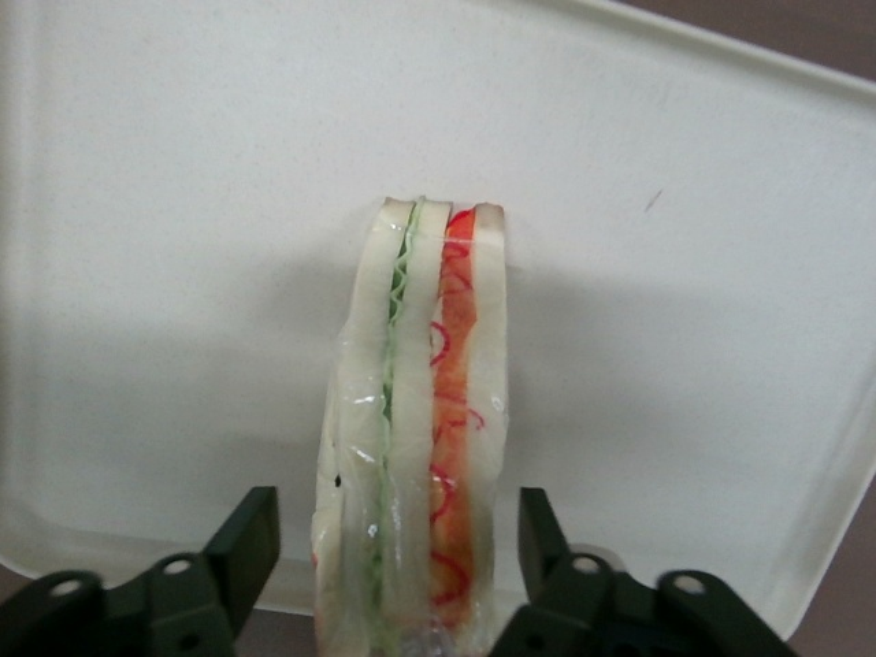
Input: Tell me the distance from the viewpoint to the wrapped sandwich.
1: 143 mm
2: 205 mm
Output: 1
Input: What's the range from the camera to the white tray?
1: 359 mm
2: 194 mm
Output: 2
